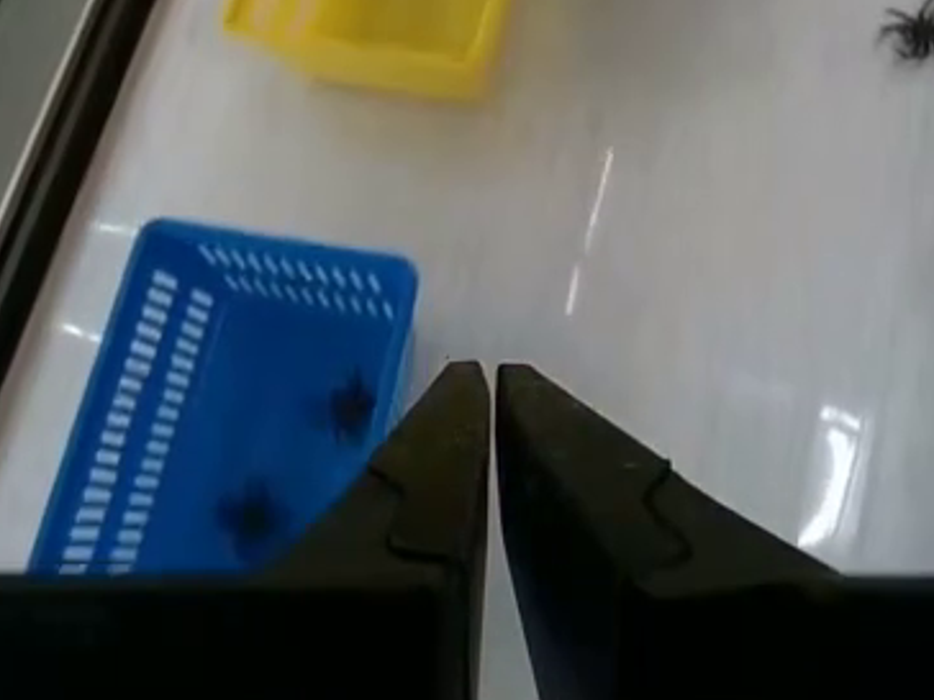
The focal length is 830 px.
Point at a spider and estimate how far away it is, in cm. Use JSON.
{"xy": [347, 416], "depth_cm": 33.5}
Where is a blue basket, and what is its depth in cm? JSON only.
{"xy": [250, 365], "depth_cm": 35.1}
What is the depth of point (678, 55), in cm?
35.1
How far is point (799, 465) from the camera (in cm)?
29.2
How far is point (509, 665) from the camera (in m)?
0.295
